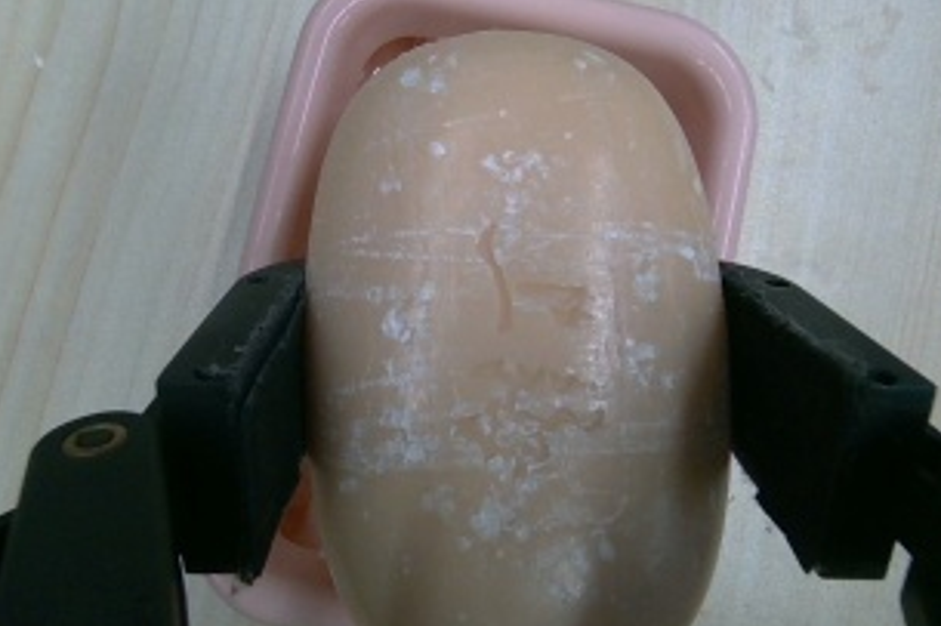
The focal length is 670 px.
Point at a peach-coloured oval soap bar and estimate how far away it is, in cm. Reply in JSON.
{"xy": [519, 396], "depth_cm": 7.3}
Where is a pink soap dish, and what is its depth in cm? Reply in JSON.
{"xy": [408, 1], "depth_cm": 12.7}
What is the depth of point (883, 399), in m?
0.065
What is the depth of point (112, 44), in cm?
15.4
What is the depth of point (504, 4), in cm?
12.7
